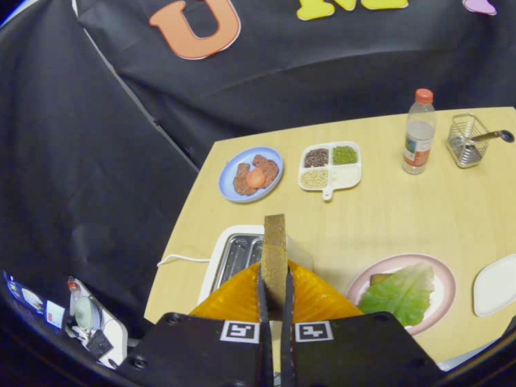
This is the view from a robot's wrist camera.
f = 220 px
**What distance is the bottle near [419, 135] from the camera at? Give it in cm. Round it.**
38cm

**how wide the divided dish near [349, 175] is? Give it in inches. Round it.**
6in

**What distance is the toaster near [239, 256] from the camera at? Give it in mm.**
321mm

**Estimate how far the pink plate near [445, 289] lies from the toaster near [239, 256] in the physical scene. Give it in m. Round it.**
0.39m

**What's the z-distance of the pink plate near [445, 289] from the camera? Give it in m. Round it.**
0.25m

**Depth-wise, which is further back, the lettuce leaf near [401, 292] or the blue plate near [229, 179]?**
the blue plate

